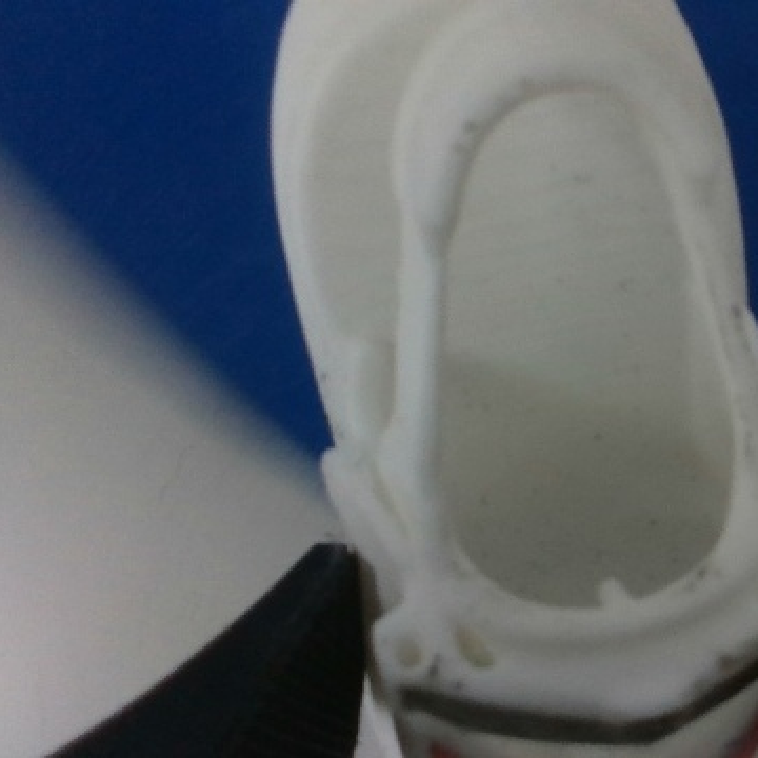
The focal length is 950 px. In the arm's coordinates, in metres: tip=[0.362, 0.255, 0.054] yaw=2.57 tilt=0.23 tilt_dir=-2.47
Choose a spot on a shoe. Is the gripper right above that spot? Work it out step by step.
Shoe: at (548, 358)
Where the gripper would land: (571, 640)
Gap right in the picture ≈ -0.001 m
Gap up in the picture ≈ 0.034 m
Picture right, in the arm's axes = (cos(yaw), sin(yaw)) = (cos(2.57), sin(2.57)) = (-0.841, 0.541)
Picture up, in the arm's axes = (-sin(yaw), cos(yaw)) = (-0.541, -0.841)
Move = gap right × picture right + gap up × picture up = -0.001 × (-0.841, 0.541) + 0.034 × (-0.541, -0.841) = (-0.018, -0.029) m
New position = tip + move = (0.362, 0.255) + (-0.018, -0.029) = (0.344, 0.226) m
Distance to move = √((-0.018)² + (-0.029)²) = 0.034 m
Lined up (within 0.02 m)? 0.034 ≥ 0.02, so no
